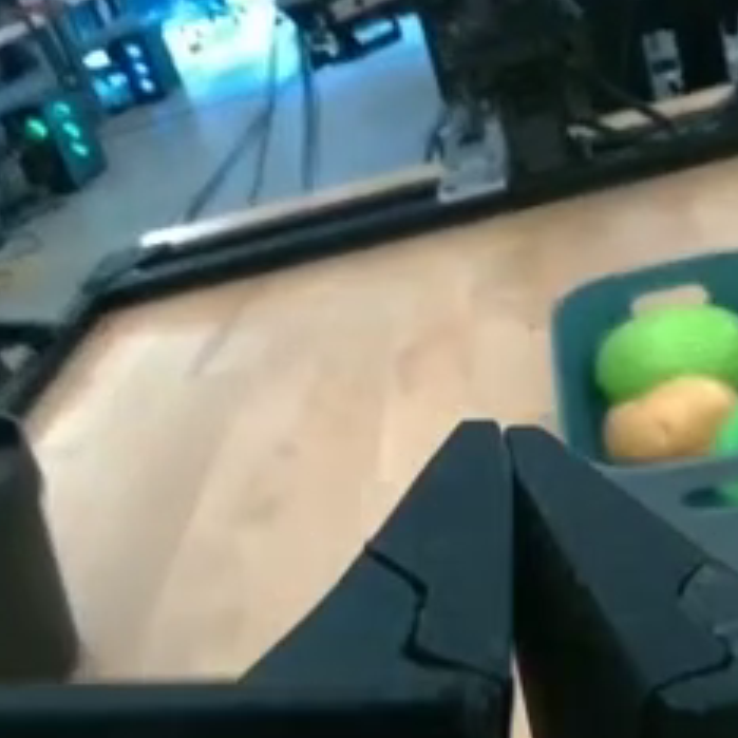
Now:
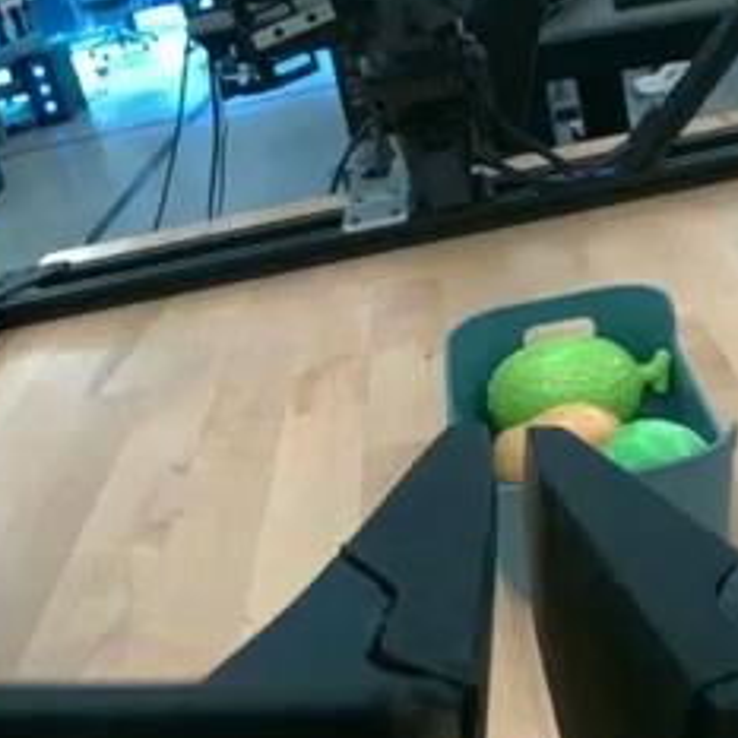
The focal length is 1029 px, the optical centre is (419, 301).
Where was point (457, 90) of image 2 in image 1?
[552, 50]
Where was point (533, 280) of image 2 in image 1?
[638, 245]
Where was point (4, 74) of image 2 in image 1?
[101, 56]
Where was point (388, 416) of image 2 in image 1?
[492, 393]
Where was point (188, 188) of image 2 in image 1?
[283, 160]
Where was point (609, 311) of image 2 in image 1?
[721, 277]
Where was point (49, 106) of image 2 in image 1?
[145, 84]
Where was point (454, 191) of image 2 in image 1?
[551, 155]
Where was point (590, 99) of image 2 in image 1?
[689, 50]
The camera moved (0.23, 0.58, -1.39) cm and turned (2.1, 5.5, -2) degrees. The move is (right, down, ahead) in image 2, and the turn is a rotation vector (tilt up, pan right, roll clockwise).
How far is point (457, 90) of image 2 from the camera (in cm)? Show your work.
Match in image 1: (552, 50)
Lens distortion: small
Without the rotation = (552, 50) rotated by (-2.1, -5.5, 2) degrees = (460, 94)
Disparity in y = 94 - 90 = 4 px, too small to triangulate
Depth by eye ≈ 72.9 cm
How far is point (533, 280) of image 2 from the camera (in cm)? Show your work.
Match in image 1: (638, 245)
Lens distortion: small
Without the rotation = (638, 245) rotated by (-2.1, -5.5, 2) degrees = (537, 289)
Disparity in y = 289 - 280 = 9 px, too small to triangulate
Depth by eye ≈ 66.6 cm
